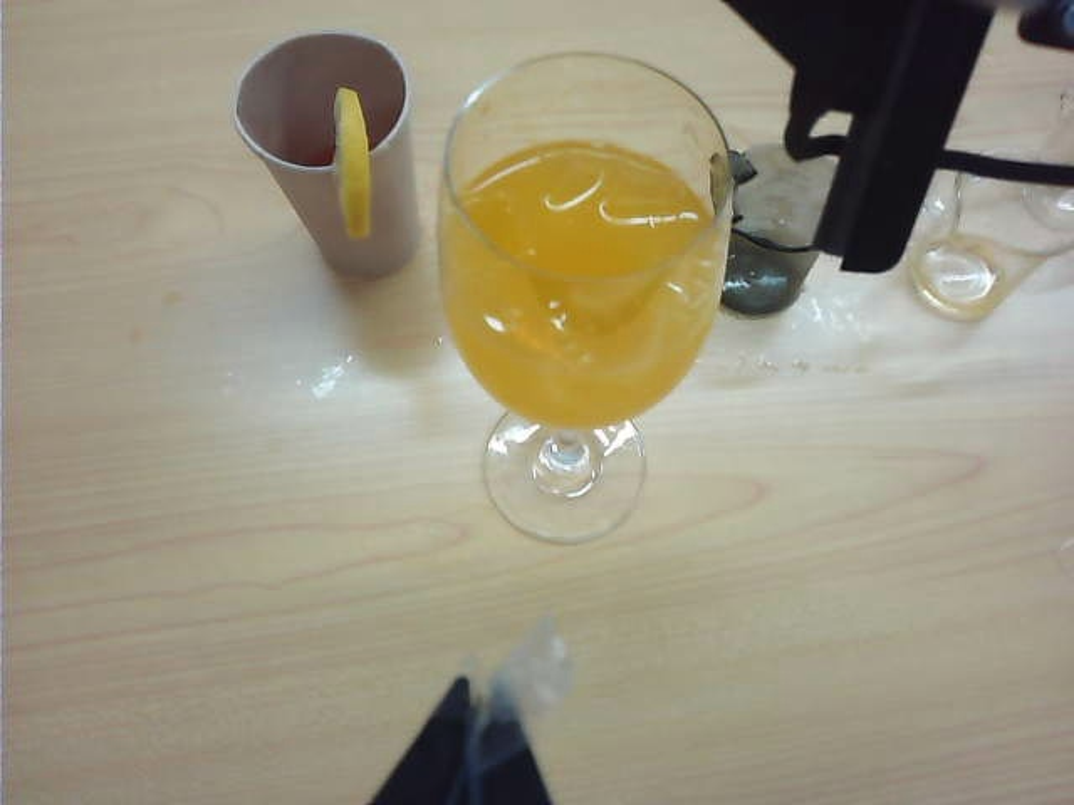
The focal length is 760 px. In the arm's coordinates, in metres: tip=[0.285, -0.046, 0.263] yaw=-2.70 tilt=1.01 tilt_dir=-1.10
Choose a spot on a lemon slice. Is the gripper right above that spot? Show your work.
Lemon slice: at (353, 141)
Where the gripper would land: (543, 788)
Error right in the picture ~ -0.068 m
Error up in the picture ~ 0.199 m
Picture right, in the arm's axes = (cos(yaw), sin(yaw)) = (cos(-2.70), sin(-2.70)) = (-0.904, -0.427)
Picture up, in the arm's axes = (-sin(yaw), cos(yaw)) = (0.427, -0.904)
Move = error right * picture right + error up * picture up = -0.068 * (-0.904, -0.427) + 0.199 * (0.427, -0.904) = (0.146, -0.151) m
Goal = tip + move = (0.285, -0.046) + (0.146, -0.151) = (0.431, -0.197) m
Length of the move = sqrt(0.146**2 + (-0.151)**2) = 0.210 m
Lined up (within 0.02 m)? 0.210 >= 0.02, so no
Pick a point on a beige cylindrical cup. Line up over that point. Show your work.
Beige cylindrical cup: at (289, 84)
Where the gripper would land: (543, 788)
Error right in the picture ~ -0.116 m
Error up in the picture ~ 0.270 m
Picture right, in the arm's axes = (cos(yaw), sin(yaw)) = (cos(-2.70), sin(-2.70)) = (-0.904, -0.427)
Picture up, in the arm's axes = (-sin(yaw), cos(yaw)) = (0.427, -0.904)
Move = error right * picture right + error up * picture up = -0.116 * (-0.904, -0.427) + 0.270 * (0.427, -0.904) = (0.220, -0.195) m
Goal = tip + move = (0.285, -0.046) + (0.220, -0.195) = (0.505, -0.241) m
Length of the move = sqrt(0.220**2 + (-0.195)**2) = 0.294 m
Lined up before moving (within 0.02 m)? 0.294 >= 0.02, so no
